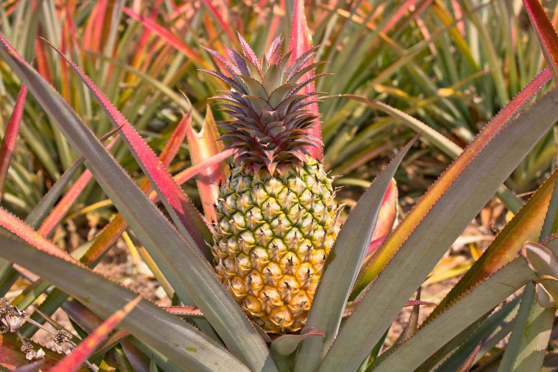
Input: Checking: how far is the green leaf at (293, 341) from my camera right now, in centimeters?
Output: 67.0 centimeters
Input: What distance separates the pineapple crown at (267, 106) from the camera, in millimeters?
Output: 685 millimeters
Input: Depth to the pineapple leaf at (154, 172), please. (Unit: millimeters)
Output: 724 millimeters
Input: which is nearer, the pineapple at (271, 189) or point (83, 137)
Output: point (83, 137)
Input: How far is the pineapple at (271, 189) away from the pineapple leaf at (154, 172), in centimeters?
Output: 12.4 centimeters
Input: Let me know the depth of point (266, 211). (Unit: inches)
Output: 26.9 inches
